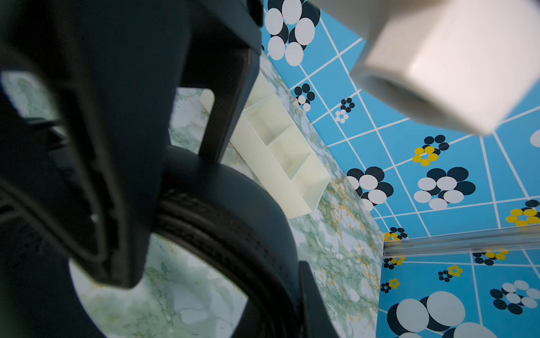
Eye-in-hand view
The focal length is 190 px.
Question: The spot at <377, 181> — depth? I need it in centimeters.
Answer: around 60.2 centimeters

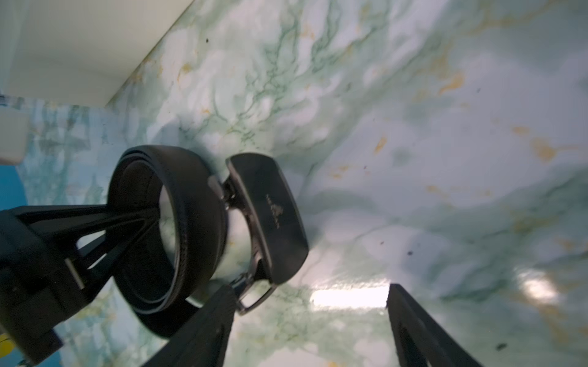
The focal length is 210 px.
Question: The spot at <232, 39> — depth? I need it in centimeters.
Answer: around 14.9 centimeters

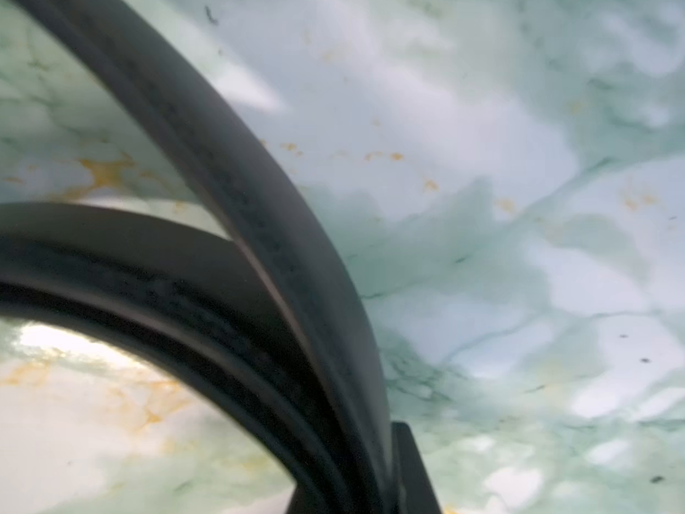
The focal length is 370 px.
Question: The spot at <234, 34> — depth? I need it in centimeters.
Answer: around 8.8 centimeters

